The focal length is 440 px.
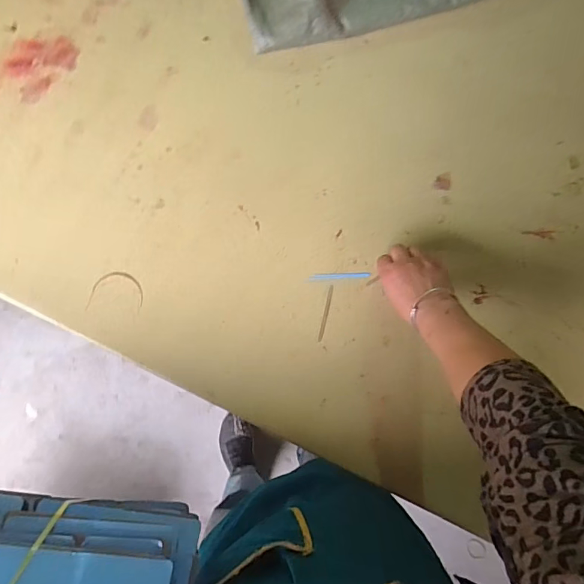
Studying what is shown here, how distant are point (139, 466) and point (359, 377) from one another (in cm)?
96.9

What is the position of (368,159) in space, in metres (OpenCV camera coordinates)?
(0.122, -0.212, 0.697)

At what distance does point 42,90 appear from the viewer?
0.70 metres

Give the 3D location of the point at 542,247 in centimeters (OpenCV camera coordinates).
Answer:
(39.5, -7.1, 68.8)

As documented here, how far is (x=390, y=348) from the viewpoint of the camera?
0.66 metres

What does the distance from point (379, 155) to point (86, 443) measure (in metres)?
1.19

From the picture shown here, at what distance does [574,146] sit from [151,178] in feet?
2.21

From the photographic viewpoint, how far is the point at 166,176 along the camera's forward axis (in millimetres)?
684

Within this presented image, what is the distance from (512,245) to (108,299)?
639mm

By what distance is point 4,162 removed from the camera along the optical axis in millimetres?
684

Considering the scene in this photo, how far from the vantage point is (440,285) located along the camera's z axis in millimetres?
577

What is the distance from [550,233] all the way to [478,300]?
0.15 metres

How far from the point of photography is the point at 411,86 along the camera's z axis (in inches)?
28.44

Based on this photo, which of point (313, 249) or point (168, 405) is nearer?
point (313, 249)

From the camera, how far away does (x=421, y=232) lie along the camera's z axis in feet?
2.25

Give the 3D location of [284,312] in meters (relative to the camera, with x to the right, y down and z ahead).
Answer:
(-0.012, 0.032, 0.673)

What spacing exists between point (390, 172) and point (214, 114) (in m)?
0.29

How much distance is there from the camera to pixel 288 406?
2.182 ft

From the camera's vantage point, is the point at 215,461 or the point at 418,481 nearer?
the point at 418,481

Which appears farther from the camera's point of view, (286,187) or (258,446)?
(258,446)

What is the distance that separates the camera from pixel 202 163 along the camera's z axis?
2.257 ft
